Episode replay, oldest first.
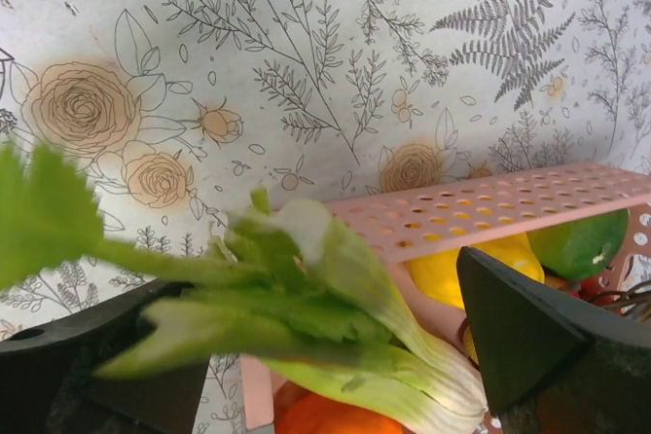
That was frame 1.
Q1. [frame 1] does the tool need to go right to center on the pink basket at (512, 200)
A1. yep

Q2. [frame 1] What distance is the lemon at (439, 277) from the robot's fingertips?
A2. 0.099 m

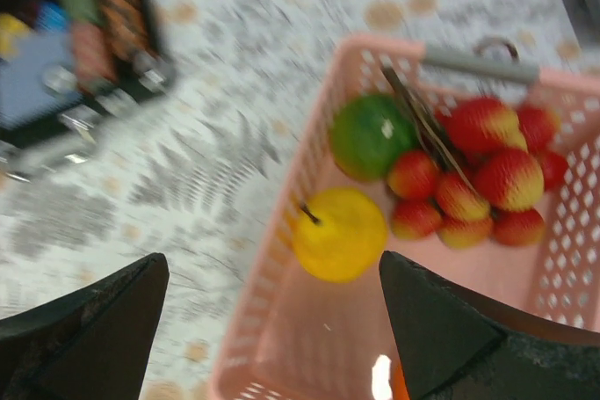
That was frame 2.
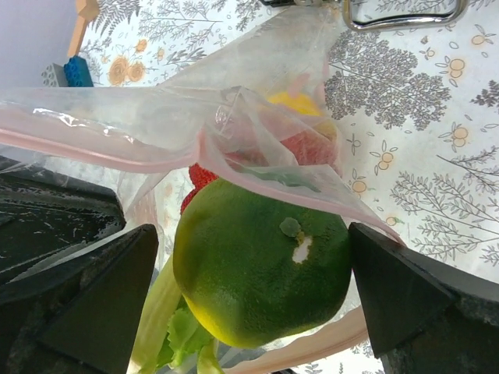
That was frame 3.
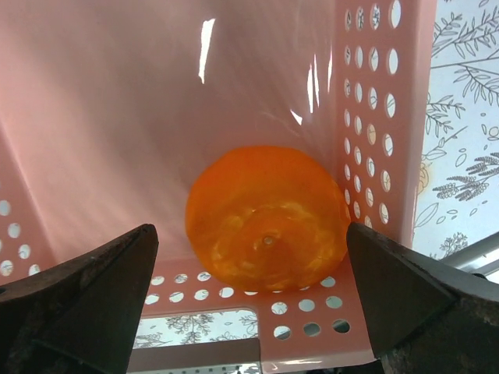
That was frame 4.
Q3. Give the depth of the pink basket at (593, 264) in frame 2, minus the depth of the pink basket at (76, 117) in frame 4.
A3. 0.047 m

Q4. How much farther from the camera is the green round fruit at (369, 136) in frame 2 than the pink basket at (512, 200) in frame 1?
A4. 0.072 m

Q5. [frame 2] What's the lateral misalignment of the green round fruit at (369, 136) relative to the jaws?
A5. right 0.075 m

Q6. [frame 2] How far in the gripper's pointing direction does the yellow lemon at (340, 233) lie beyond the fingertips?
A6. 0.075 m

